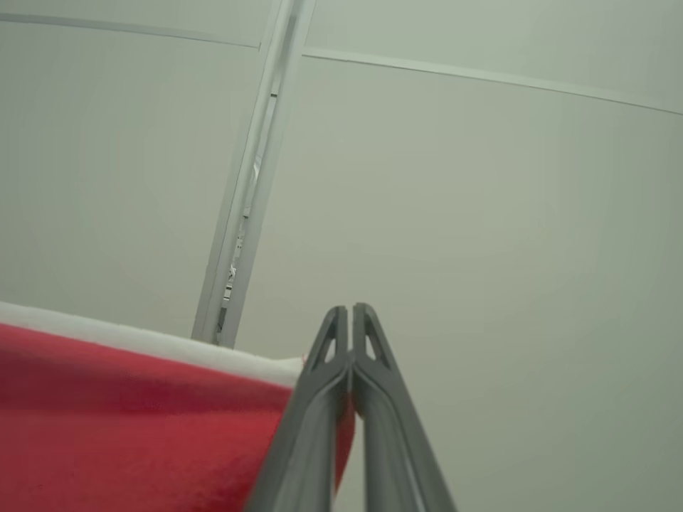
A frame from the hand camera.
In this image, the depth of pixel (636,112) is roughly 49 centimeters.
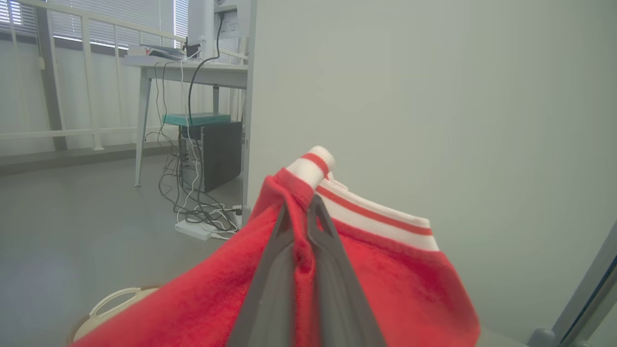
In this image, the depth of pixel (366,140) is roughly 62 centimeters.
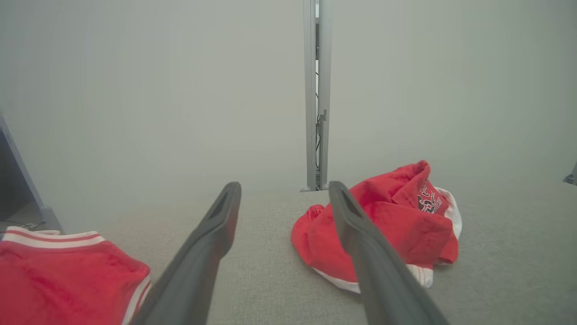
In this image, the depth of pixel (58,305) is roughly 17 centimeters.
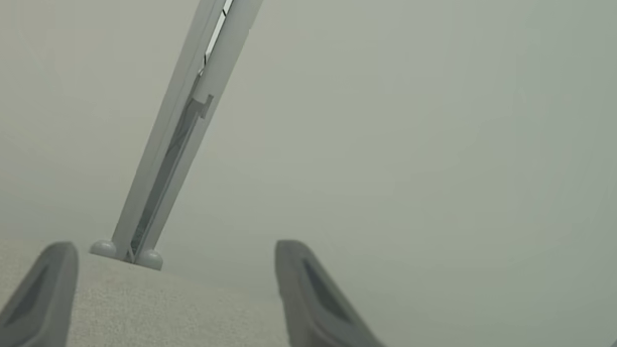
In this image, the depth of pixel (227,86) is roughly 68 centimeters.
